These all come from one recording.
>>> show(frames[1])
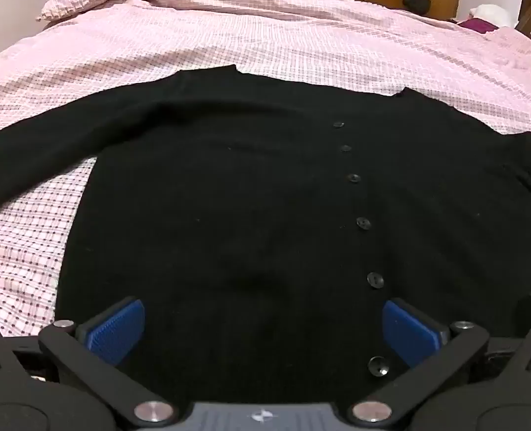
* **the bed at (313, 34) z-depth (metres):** 0.795
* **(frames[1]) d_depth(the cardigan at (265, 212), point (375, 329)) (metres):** 0.068
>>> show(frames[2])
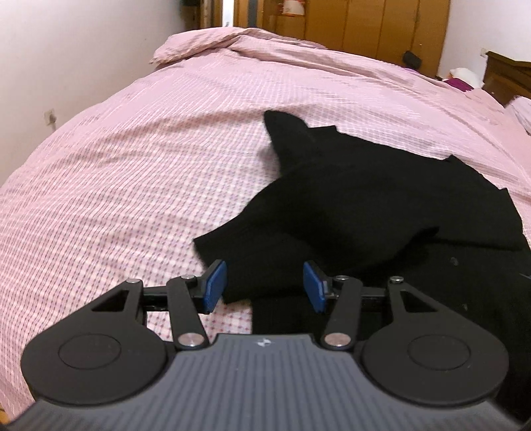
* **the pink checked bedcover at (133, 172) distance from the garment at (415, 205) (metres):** 0.370
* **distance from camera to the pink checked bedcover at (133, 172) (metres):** 0.293
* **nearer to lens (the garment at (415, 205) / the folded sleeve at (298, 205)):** folded sleeve
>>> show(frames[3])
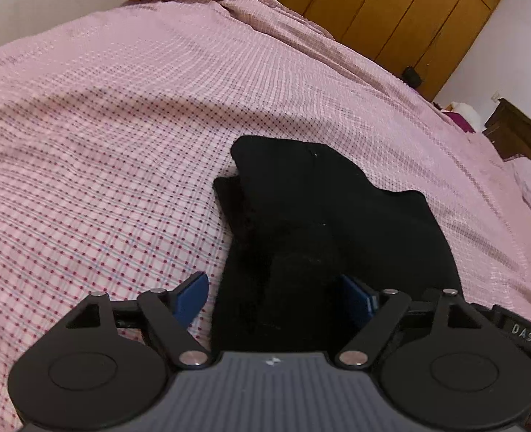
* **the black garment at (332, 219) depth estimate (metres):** 0.193
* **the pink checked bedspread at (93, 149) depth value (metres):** 0.183
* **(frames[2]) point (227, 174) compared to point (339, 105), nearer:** point (227, 174)
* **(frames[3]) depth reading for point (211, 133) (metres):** 0.258
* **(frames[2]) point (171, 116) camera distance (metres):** 0.377
